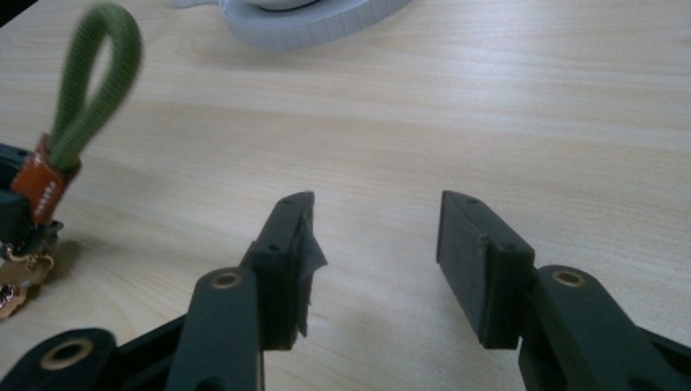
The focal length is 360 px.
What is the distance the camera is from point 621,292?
0.343 feet

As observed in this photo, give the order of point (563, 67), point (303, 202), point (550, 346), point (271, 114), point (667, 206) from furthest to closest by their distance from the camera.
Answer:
1. point (271, 114)
2. point (563, 67)
3. point (667, 206)
4. point (303, 202)
5. point (550, 346)

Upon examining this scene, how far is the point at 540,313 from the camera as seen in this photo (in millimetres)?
65

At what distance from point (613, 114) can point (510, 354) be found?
0.340 ft

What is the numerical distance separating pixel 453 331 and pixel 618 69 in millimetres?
134

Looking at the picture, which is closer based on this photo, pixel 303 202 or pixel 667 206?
pixel 303 202

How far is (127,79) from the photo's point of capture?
0.112 m

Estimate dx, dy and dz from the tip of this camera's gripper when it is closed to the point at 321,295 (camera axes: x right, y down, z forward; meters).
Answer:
(-0.017, 0.030, 0.017)

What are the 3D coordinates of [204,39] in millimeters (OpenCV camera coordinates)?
(-109, -121, 274)

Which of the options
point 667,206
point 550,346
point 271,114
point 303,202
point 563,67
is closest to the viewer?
point 550,346

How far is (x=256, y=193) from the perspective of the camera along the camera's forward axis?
168 millimetres

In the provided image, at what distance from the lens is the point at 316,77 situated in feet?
0.680

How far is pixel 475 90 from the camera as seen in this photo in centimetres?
16.7

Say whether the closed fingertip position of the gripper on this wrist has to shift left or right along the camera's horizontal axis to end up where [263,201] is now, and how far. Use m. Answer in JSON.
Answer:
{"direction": "left", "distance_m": 0.047}

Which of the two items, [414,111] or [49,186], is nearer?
[49,186]

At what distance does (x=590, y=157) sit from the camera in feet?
0.431

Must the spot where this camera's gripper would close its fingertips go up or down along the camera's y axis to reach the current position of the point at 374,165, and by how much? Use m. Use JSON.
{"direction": "up", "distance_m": 0.020}

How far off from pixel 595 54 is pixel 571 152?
0.060 meters

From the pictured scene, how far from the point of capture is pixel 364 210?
14.6cm

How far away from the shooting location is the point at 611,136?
13.4cm

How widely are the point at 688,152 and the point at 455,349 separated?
10.7 cm

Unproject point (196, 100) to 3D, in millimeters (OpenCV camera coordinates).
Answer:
(-96, -61, 228)

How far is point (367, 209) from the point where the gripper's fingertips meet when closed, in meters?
0.033

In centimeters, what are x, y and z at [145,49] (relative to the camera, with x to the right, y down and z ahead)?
(-16.6, -12.2, 29.4)

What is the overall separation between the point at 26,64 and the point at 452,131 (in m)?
0.421

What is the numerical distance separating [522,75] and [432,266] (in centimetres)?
10.3

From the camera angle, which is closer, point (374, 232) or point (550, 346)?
point (550, 346)
